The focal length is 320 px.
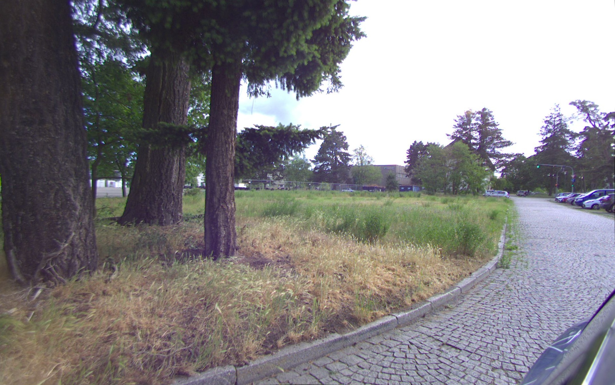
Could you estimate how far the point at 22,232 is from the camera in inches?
124

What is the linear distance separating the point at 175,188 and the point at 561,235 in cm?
1224

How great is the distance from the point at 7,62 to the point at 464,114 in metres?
86.5

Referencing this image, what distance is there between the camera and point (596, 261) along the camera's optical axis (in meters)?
7.00

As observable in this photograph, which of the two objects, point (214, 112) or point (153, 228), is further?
point (153, 228)

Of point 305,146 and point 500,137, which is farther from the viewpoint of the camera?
point 500,137

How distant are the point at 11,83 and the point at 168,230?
2843 millimetres

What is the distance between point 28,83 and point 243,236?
3749mm

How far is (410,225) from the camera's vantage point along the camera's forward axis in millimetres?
10038

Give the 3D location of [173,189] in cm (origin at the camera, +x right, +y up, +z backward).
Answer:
(-266, -1, -652)

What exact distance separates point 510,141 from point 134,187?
8777 cm

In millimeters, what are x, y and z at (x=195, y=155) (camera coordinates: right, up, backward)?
(-1932, 576, -5691)

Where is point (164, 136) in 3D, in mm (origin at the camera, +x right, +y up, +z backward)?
(-2261, 825, -5193)

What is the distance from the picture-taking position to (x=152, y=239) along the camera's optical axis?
5.24 meters

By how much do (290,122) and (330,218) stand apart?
185 inches

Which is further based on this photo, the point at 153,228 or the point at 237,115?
the point at 153,228

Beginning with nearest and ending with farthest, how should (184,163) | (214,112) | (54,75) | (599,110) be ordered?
1. (54,75)
2. (214,112)
3. (184,163)
4. (599,110)

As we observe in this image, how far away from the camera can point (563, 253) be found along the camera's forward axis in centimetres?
788

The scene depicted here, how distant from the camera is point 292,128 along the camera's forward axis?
5173 millimetres

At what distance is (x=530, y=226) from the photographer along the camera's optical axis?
13.8 m

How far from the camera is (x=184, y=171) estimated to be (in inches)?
274

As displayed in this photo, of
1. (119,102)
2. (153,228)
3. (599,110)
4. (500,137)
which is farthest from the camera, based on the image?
(500,137)

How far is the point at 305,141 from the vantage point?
18.2 feet
